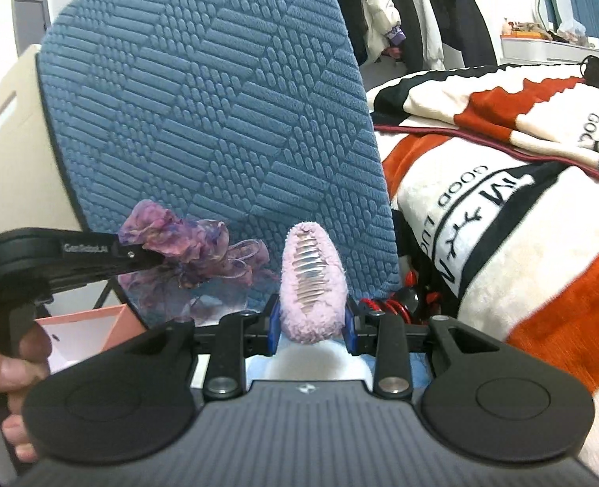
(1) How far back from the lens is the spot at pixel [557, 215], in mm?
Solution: 151 mm.
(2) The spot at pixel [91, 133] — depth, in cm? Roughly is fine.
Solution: 25 cm.
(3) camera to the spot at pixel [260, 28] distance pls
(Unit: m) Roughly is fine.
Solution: 0.22 m.
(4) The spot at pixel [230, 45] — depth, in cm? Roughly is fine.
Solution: 23 cm.
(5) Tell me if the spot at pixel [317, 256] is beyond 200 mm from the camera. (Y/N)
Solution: N.
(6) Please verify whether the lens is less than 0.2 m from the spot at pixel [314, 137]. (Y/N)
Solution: N.
